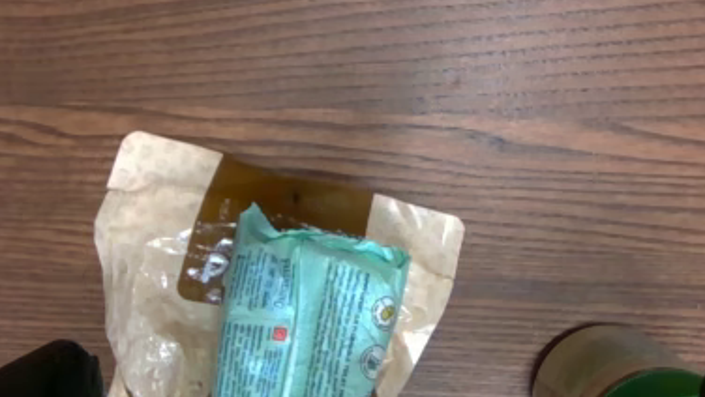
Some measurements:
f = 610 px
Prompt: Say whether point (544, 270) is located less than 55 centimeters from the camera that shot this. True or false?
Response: true

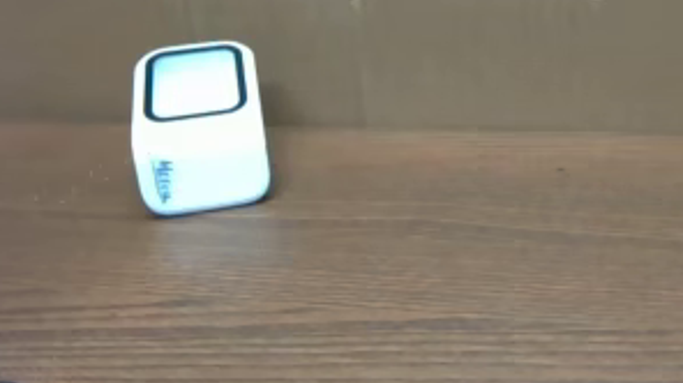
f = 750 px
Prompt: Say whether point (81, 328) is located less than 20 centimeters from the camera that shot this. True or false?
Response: false

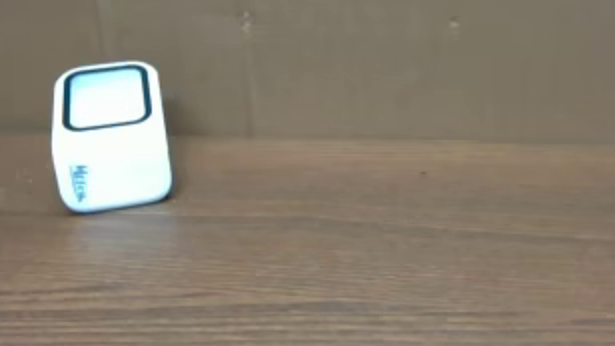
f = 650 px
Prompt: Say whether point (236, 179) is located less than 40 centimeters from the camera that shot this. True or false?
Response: false

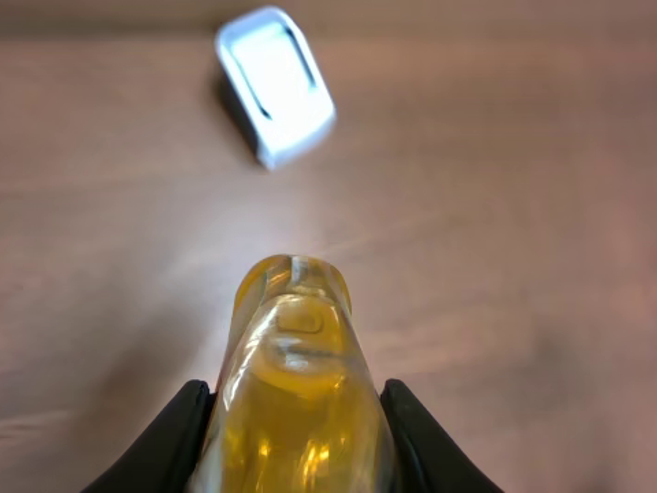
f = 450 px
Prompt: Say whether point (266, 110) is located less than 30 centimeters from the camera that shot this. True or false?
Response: false

